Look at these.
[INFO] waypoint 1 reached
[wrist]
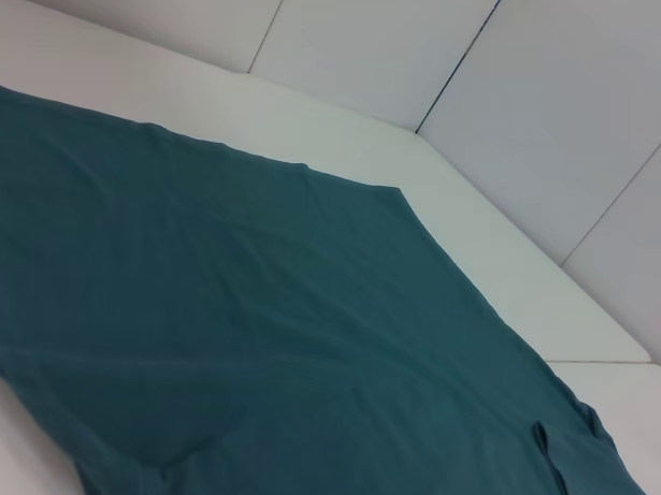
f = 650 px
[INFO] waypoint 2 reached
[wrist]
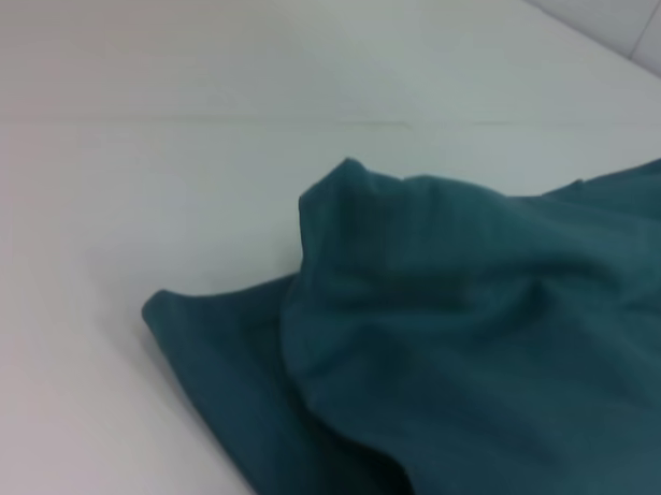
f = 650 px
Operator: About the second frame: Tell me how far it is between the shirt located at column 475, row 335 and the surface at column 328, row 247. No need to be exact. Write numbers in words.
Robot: Three inches
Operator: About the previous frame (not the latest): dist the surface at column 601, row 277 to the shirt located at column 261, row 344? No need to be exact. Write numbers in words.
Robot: Twenty-seven inches
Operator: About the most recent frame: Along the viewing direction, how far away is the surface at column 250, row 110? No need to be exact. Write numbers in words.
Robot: Nineteen inches
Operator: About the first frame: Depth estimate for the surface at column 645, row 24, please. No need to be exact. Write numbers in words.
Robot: Thirty-eight inches
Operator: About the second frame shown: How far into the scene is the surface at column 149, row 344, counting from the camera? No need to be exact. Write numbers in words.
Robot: Ten inches
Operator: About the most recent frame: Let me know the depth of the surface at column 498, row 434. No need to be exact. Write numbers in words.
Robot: Eleven inches
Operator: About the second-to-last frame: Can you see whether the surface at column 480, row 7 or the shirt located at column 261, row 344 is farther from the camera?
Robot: The surface at column 480, row 7
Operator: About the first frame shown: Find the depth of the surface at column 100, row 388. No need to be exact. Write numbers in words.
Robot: Fourteen inches
